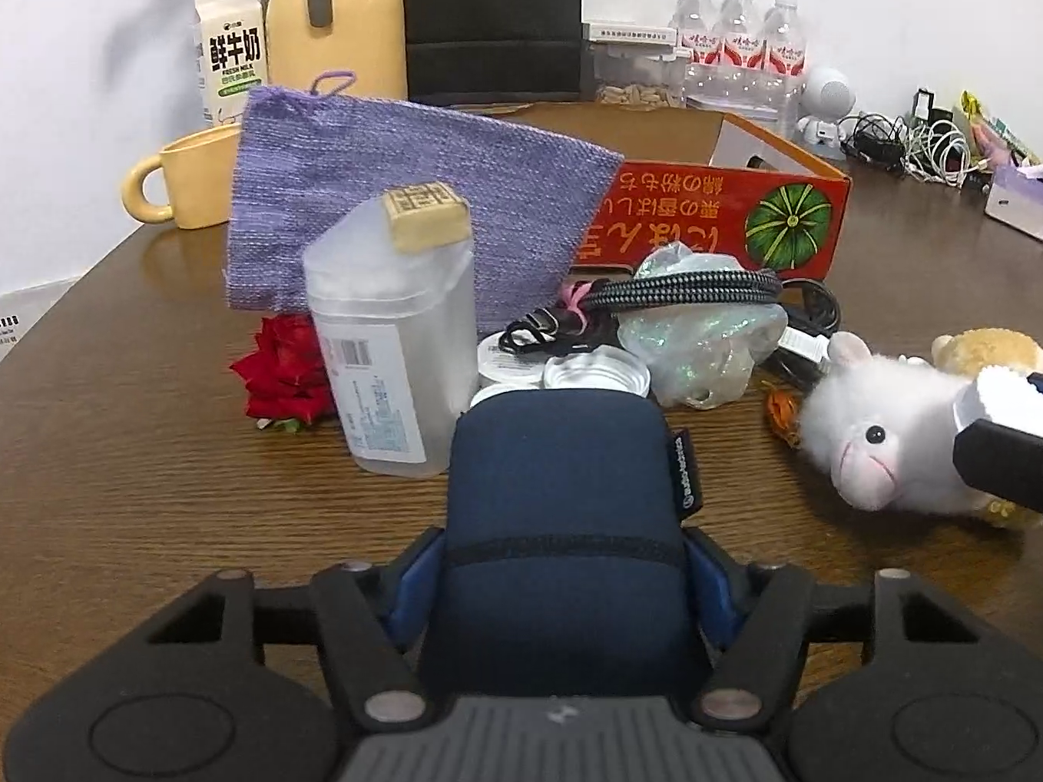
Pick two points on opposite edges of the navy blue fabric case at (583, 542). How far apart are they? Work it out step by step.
Physical size ≈ 6.0 cm
Edges: (444, 544), (683, 542)
Size in pixels = √((683 − 444)² + (544 − 542)²) = 239 px
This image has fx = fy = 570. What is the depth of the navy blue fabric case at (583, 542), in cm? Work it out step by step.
Depth = focal length × physical size ÷ size in pixels = 570 × 6.0 ÷ 239 = 14.3 cm
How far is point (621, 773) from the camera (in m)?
0.05
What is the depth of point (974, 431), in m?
0.12
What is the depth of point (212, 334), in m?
0.27
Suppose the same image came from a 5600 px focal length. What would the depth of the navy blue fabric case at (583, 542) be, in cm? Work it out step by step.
Depth = focal length × physical size ÷ size in pixels = 5600 × 6.0 ÷ 239 = 140.6 cm
